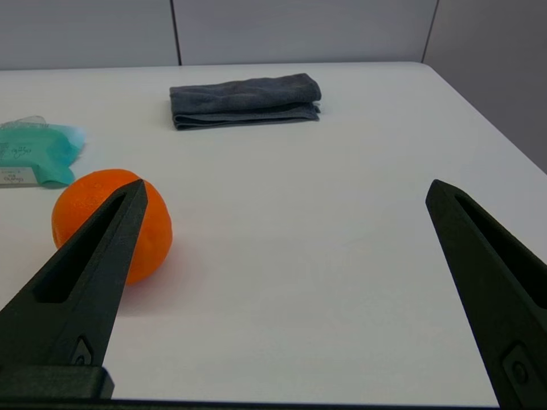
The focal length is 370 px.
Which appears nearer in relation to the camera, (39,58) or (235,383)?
(235,383)

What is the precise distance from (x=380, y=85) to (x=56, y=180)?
437mm

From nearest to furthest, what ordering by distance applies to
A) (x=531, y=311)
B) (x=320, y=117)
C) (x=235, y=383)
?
(x=531, y=311)
(x=235, y=383)
(x=320, y=117)

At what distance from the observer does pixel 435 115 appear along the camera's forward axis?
45.9 centimetres

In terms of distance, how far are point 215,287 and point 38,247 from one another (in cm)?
14.5

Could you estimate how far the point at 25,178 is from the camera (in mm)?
327

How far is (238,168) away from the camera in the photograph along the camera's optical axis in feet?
1.185

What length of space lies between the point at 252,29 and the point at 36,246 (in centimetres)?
45.0

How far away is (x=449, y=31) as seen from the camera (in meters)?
0.601

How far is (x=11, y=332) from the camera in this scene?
6.7 centimetres

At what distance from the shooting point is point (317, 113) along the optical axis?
0.458m

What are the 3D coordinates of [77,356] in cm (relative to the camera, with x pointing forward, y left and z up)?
(7.5, 4.1, -3.2)

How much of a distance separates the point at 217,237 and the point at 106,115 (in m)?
0.277

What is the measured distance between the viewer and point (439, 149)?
0.391 metres

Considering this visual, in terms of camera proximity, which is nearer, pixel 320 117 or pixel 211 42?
pixel 320 117

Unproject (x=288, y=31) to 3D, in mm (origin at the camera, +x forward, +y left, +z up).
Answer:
(575, -23, 271)

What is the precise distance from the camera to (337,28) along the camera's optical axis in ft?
1.900

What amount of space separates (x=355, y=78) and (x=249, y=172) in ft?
0.952

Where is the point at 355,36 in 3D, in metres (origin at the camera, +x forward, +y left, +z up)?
(0.589, -0.129, 0.266)

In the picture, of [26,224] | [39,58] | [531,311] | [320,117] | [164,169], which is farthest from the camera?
[39,58]

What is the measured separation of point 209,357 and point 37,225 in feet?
0.633

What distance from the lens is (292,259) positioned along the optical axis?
0.265m

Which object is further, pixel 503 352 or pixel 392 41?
pixel 392 41
